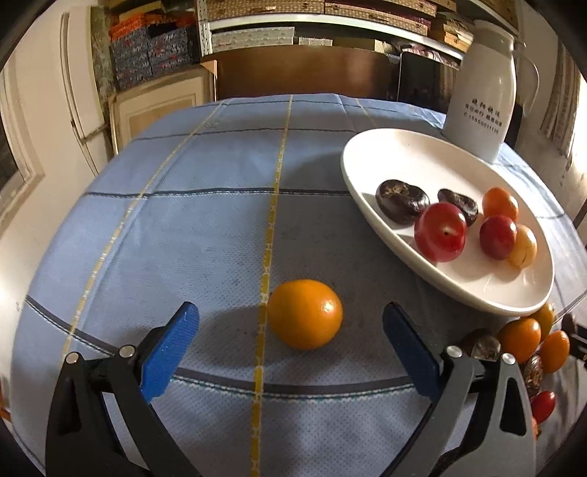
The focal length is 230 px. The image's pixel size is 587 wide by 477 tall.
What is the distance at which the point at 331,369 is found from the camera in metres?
0.109

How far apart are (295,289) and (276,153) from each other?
0.665 ft

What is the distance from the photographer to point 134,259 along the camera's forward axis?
6.18 inches

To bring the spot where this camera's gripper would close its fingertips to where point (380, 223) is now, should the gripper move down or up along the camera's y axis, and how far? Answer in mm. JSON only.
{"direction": "up", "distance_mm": 46}

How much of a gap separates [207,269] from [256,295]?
0.042 m

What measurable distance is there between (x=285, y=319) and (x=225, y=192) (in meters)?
0.151

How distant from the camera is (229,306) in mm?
135

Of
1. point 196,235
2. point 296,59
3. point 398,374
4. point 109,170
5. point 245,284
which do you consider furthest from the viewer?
point 296,59

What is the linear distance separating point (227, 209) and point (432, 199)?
202mm

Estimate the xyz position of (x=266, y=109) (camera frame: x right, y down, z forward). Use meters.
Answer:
(-0.048, -0.262, 0.393)

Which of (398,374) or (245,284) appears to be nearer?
(398,374)

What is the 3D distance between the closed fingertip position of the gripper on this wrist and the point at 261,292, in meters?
0.022

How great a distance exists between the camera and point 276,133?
0.309 m

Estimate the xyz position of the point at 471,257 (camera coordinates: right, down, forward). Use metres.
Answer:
(0.154, 0.013, 0.145)

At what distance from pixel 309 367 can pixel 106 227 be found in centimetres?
23.4

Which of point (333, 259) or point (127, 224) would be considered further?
point (127, 224)

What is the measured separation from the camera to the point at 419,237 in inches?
5.25

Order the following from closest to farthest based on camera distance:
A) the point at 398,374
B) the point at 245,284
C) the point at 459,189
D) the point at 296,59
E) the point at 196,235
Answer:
the point at 398,374, the point at 245,284, the point at 196,235, the point at 459,189, the point at 296,59

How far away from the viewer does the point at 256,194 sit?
0.208 m

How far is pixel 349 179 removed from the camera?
154mm

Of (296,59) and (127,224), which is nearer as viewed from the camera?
(127,224)

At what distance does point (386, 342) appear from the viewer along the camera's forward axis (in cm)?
11.7

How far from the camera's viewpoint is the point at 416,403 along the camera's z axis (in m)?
0.089

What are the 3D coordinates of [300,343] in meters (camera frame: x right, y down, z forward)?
(0.005, 0.050, 0.103)

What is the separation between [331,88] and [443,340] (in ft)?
3.688

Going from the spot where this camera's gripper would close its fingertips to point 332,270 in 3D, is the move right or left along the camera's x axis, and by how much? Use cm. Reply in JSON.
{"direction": "right", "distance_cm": 2.9}

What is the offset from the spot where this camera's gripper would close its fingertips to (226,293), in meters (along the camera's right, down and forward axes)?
(-0.042, -0.001, 0.011)
